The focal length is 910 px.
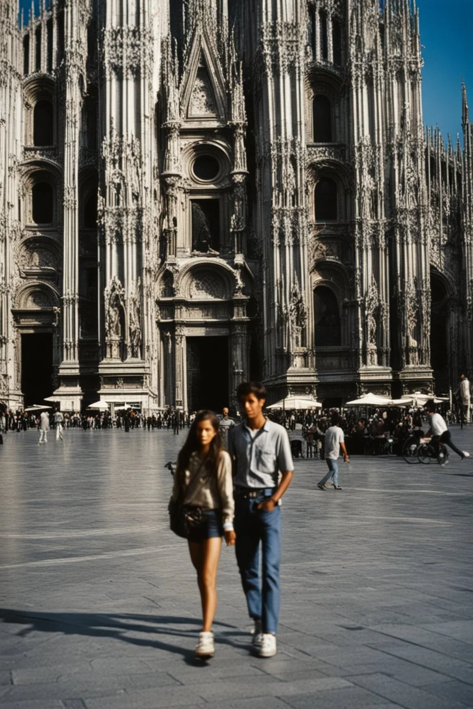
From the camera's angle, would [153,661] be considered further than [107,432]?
No

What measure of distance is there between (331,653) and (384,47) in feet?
155

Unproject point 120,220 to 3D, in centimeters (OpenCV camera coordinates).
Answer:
(-584, -679, 4606)

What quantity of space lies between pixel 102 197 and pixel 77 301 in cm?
556

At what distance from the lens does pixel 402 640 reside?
5336mm

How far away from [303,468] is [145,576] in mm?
13017

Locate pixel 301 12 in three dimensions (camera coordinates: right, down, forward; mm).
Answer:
(3418, -17957, 47906)

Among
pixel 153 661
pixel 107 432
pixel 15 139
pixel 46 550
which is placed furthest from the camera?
pixel 15 139

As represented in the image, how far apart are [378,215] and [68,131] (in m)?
16.9

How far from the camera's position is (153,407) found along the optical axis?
4703cm

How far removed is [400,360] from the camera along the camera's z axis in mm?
46781

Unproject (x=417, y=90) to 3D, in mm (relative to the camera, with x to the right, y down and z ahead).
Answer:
(9528, -13969, 48156)

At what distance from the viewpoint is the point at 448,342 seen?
49125 millimetres

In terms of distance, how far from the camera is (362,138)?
47656mm

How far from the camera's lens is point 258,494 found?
565 cm

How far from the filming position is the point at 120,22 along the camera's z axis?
47281 mm

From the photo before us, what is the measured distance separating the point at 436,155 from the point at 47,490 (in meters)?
40.3

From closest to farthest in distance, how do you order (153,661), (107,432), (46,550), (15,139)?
1. (153,661)
2. (46,550)
3. (107,432)
4. (15,139)

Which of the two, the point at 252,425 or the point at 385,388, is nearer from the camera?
the point at 252,425

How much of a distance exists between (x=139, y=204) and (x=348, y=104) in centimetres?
1267

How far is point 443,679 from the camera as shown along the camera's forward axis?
461 cm

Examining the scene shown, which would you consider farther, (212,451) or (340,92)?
(340,92)

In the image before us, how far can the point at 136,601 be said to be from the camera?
652 cm
